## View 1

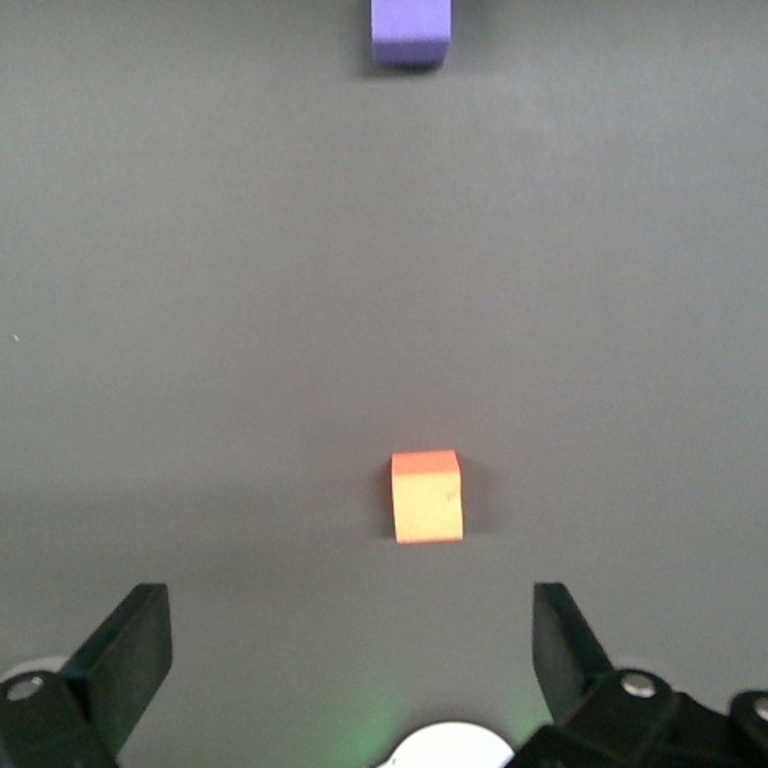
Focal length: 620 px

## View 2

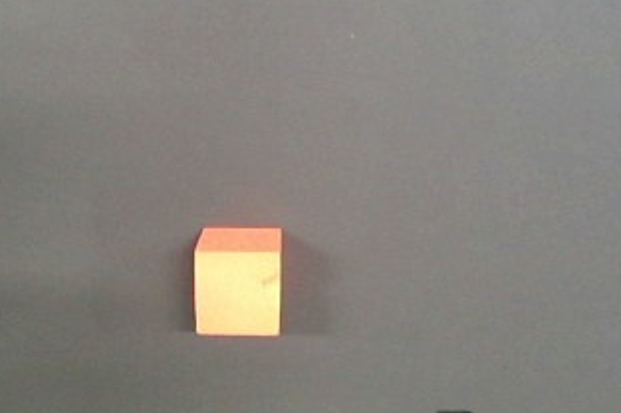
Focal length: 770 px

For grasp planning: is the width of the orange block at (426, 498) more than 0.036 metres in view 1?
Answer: yes
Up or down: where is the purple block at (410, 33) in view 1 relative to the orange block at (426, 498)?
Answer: up
